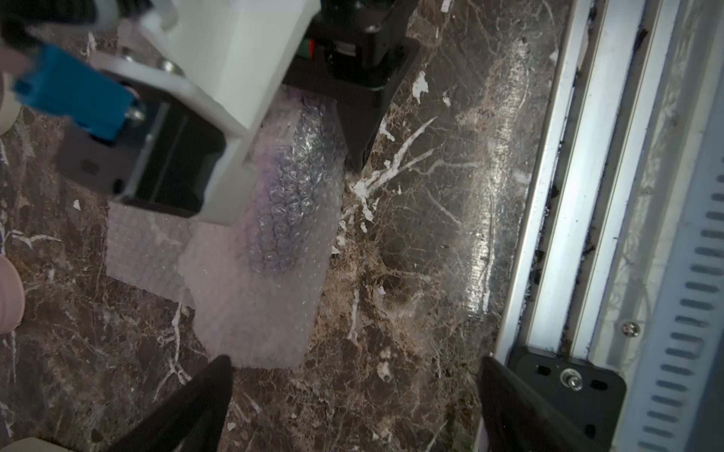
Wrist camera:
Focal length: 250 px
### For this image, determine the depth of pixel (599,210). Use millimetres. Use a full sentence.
Along the camera's viewing axis, pixel (599,210) is 175 millimetres out.

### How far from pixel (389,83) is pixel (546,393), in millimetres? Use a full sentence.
The direct distance between pixel (546,393) and pixel (389,83) works out to 217 millimetres.

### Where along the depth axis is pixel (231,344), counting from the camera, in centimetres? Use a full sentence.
Pixel (231,344) appears at a camera distance of 23.5 centimetres.

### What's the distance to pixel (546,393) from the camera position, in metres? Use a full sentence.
Pixel (546,393) sits 0.177 metres from the camera.

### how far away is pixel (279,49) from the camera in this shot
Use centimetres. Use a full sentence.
From the viewpoint of this photo, pixel (279,49) is 9.3 centimetres away.

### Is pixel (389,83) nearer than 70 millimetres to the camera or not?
No.

